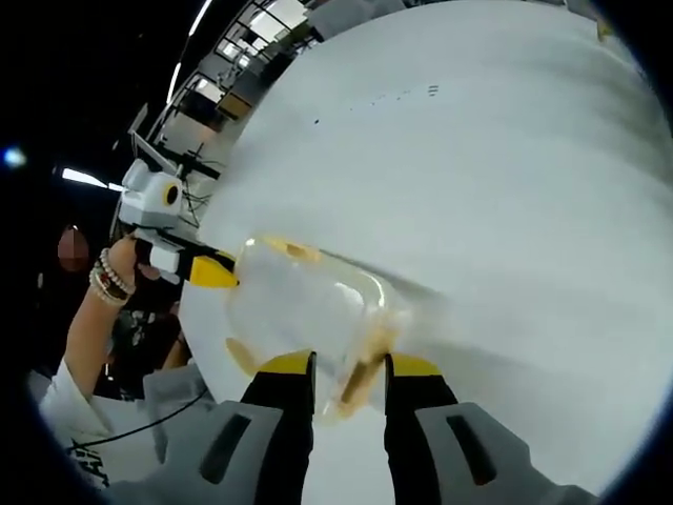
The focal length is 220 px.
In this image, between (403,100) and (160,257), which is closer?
(160,257)

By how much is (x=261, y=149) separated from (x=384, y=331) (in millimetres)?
517

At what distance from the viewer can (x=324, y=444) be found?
0.585 feet

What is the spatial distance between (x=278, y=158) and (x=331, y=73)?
0.269 metres

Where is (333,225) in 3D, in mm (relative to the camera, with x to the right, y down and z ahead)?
(-13, -34, 251)

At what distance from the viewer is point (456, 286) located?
15.6 cm

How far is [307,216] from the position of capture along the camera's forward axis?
28.3cm

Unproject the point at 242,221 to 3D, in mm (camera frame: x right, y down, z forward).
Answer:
(-206, -69, 408)

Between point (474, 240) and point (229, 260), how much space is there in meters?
0.251

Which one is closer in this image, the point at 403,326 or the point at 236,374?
the point at 403,326

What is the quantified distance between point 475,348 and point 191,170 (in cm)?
100.2

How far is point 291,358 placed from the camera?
0.321 ft

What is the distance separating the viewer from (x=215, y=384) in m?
0.343

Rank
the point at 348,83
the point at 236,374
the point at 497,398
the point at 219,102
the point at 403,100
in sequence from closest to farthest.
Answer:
1. the point at 497,398
2. the point at 403,100
3. the point at 236,374
4. the point at 348,83
5. the point at 219,102

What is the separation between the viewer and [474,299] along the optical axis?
0.477 ft

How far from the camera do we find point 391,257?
0.198m

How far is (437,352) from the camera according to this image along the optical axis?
15.0 cm
